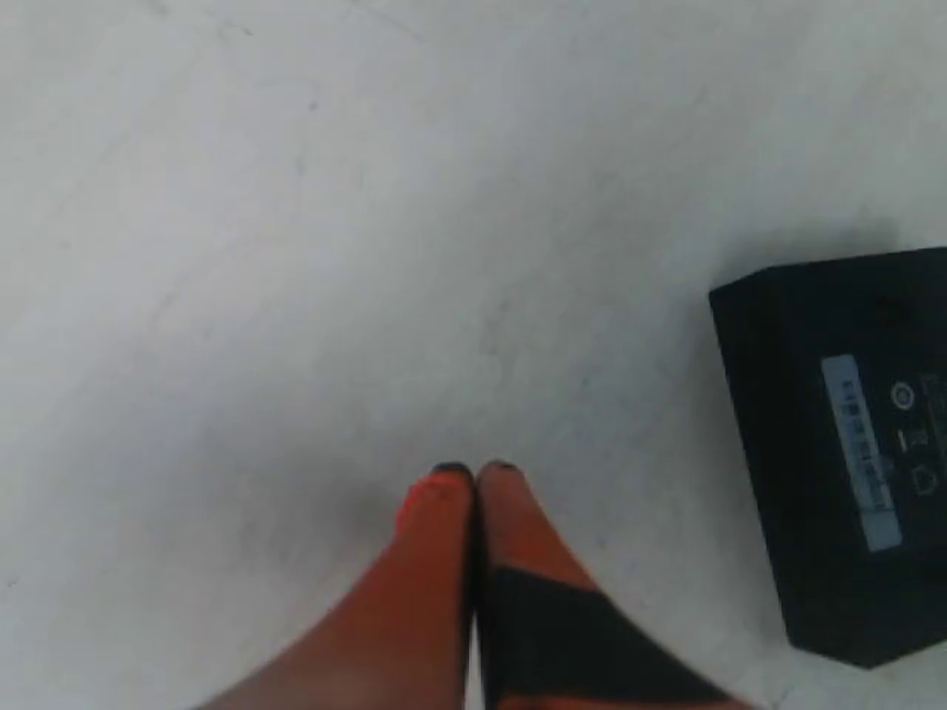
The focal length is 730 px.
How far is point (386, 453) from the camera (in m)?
0.15
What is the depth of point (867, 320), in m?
0.16
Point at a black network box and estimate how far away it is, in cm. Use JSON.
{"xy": [833, 346], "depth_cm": 16.1}
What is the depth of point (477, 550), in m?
0.10
